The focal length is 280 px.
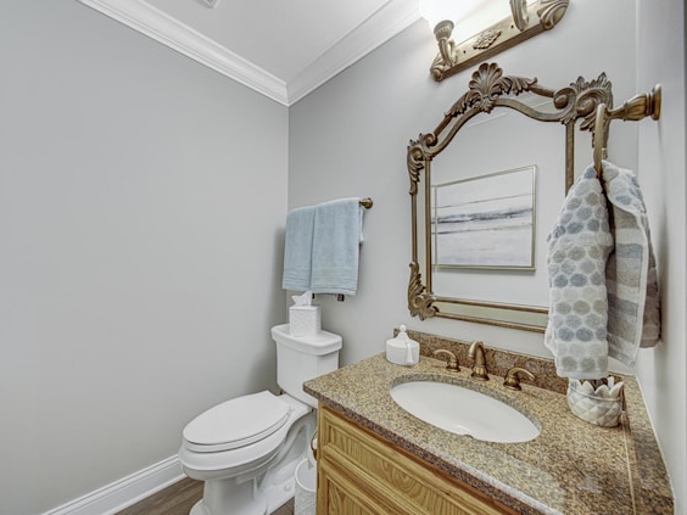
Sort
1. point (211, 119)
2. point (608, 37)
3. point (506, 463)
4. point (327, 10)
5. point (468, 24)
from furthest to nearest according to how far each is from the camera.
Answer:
point (211, 119) → point (327, 10) → point (468, 24) → point (608, 37) → point (506, 463)

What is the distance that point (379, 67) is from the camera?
56.7 inches

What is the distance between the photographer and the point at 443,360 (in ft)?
3.82

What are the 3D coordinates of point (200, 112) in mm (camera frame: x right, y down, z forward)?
(-811, -821, 1604)

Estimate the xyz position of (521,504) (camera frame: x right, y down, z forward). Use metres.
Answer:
(0.31, 0.44, 0.50)

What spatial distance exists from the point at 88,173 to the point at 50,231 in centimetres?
29

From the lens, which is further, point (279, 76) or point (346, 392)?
point (279, 76)

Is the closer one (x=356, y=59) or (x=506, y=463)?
(x=506, y=463)

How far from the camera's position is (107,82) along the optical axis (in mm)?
1318

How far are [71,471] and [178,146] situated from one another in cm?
159

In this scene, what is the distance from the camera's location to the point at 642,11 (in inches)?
27.4

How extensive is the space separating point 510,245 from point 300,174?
4.48ft

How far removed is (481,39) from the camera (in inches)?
42.1

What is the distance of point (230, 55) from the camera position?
1656 millimetres

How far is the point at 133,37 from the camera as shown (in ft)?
4.55

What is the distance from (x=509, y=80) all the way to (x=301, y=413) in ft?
5.49

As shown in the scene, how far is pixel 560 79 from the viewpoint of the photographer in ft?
3.03

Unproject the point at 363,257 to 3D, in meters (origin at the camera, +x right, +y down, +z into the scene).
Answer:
(0.11, 0.00, 1.51)

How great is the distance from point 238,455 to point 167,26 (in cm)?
207

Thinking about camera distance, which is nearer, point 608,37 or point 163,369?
point 608,37

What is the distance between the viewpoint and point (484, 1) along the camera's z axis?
3.51 feet

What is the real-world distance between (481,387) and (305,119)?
179 centimetres

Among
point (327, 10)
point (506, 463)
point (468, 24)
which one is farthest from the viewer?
point (327, 10)
